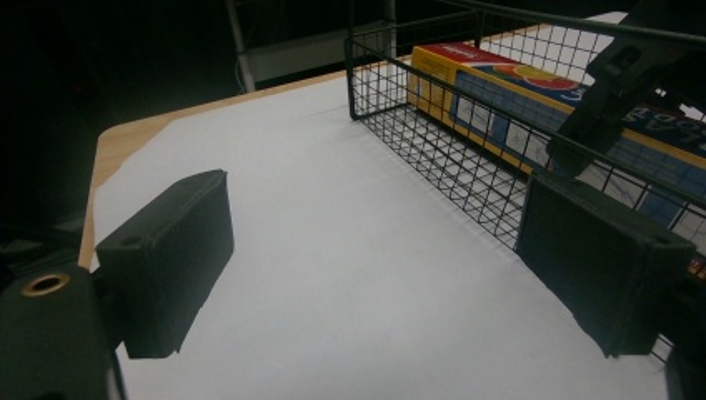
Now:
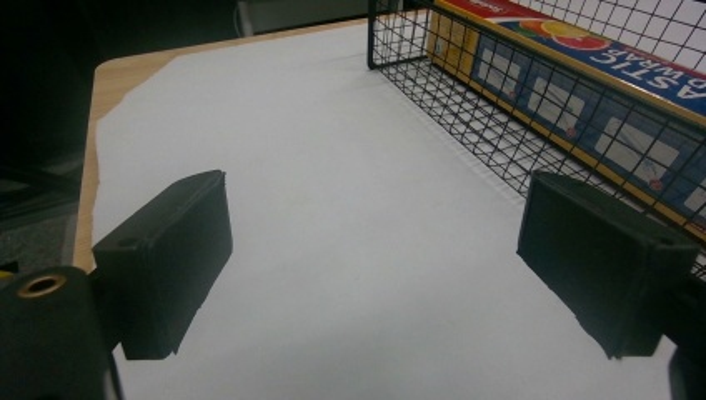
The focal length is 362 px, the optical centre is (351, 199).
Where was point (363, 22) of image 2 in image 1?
[345, 76]
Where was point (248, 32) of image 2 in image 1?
[249, 83]
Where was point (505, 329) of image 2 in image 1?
[481, 380]
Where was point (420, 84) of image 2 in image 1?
[399, 132]
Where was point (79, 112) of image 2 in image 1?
[90, 170]
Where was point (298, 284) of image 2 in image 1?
[279, 344]
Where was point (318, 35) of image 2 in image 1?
[306, 90]
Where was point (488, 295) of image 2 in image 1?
[464, 346]
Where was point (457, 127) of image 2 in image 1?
[436, 172]
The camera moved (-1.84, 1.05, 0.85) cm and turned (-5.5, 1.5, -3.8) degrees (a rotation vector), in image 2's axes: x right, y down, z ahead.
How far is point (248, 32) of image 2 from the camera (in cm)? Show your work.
In image 1: (249, 83)
Lens distortion: small
Without the rotation = (249, 83) rotated by (5.5, -1.5, 3.8) degrees = (244, 35)
Parallax in x = 244 − 248 = -4 px, too small to triangulate
Depth ≈ 151.2 cm
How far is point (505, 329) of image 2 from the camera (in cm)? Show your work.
In image 1: (481, 380)
Lens distortion: small
Without the rotation = (481, 380) rotated by (5.5, -1.5, 3.8) degrees = (455, 345)
Parallax in x = 455 − 505 = -50 px
Pixels from centre = 455 − 351 = 104 px
Depth = (focal length × move right − pixels from centre × move ahead) / parallax = (362 × (-1.84) − 104 × 0.85) / (-50) = (-666.08 − 88.4) / (-50) = -754.48 / (-50) = 15.1 cm
